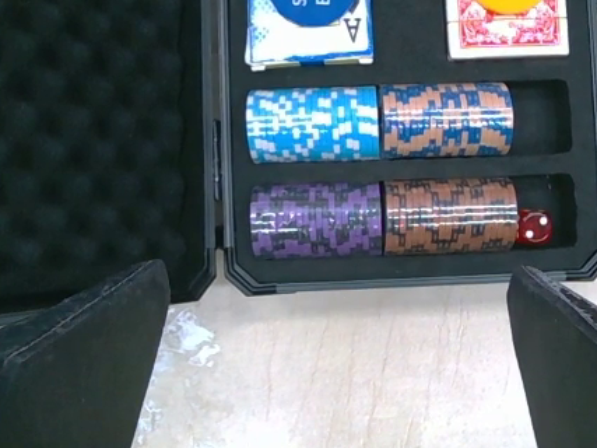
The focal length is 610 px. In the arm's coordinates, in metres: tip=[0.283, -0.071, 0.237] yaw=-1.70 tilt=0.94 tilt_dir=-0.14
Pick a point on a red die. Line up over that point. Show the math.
Red die: pixel (534, 230)
Where the gripper would land: (346, 256)
Gap right in the image ≈ 0.103 m
Gap up in the image ≈ 0.014 m
Image right, in the arm's axes = (cos(yaw), sin(yaw)) = (cos(-1.70), sin(-1.70)) = (-0.129, -0.992)
Image up, in the arm's axes = (-sin(yaw), cos(yaw)) = (0.992, -0.129)
Move = gap right · image right + gap up · image up = 0.103 · (-0.129, -0.992) + 0.014 · (0.992, -0.129) = (0.001, -0.104) m
New position = tip + move = (0.283, -0.071) + (0.001, -0.104) = (0.284, -0.175) m
Length of the move = √(0.001² + (-0.104)²) = 0.104 m
Lined up before moving (within 0.02 m)? 0.104 ≥ 0.02, so no
